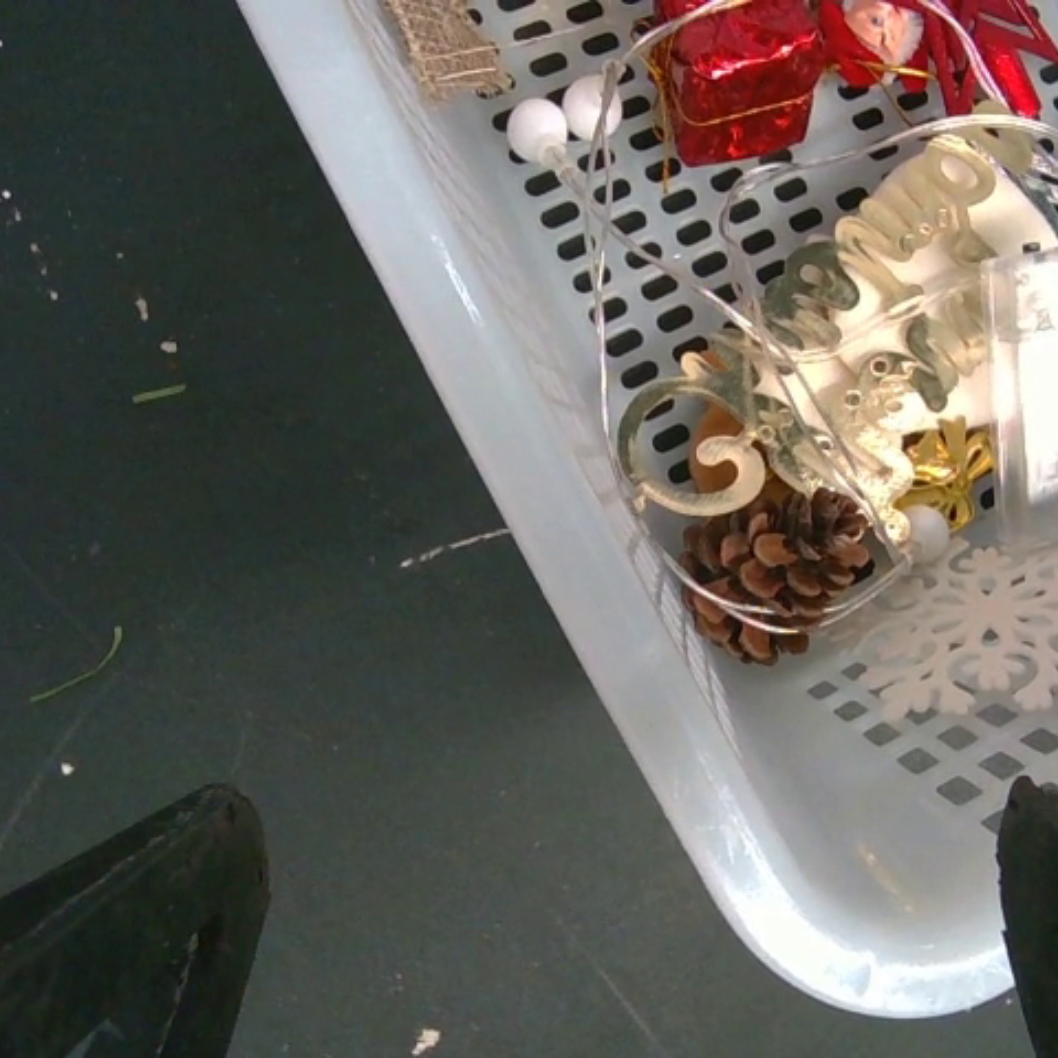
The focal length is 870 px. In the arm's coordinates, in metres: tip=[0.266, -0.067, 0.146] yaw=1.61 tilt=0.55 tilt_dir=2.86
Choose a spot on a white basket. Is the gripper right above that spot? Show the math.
White basket: at (836, 827)
Going straight down, the gripper lands at: (541, 699)
Offset right in the image ~ 0.049 m
Offset up in the image ~ -0.016 m
Image right, in the arm's axes = (cos(yaw), sin(yaw)) = (cos(1.61), sin(1.61)) = (-0.039, 0.999)
Image up, in the arm's axes = (-sin(yaw), cos(yaw)) = (-0.999, -0.039)
Move = offset right * image right + offset up * image up = 0.049 * (-0.039, 0.999) + (-0.016) * (-0.999, -0.039) = (0.014, 0.050) m
Target = tip + move = (0.266, -0.067) + (0.014, 0.050) = (0.280, -0.017) m
Length of the move = sqrt(0.014**2 + 0.050**2) = 0.052 m
Lined up (within 0.02 m)? 0.052 >= 0.02, so no
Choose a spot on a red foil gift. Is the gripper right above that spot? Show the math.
Red foil gift: at (739, 71)
Going straight down, the gripper lands at: (541, 699)
Offset right in the image ~ 0.041 m
Offset up in the image ~ 0.149 m
Image right, in the arm's axes = (cos(yaw), sin(yaw)) = (cos(1.61), sin(1.61)) = (-0.039, 0.999)
Image up, in the arm's axes = (-sin(yaw), cos(yaw)) = (-0.999, -0.039)
Move = offset right * image right + offset up * image up = 0.041 * (-0.039, 0.999) + 0.149 * (-0.999, -0.039) = (-0.150, 0.035) m
Target = tip + move = (0.266, -0.067) + (-0.150, 0.035) = (0.116, -0.032) m
Length of the move = sqrt((-0.150)**2 + 0.035**2) = 0.154 m
Lined up (within 0.02 m)? 0.154 >= 0.02, so no
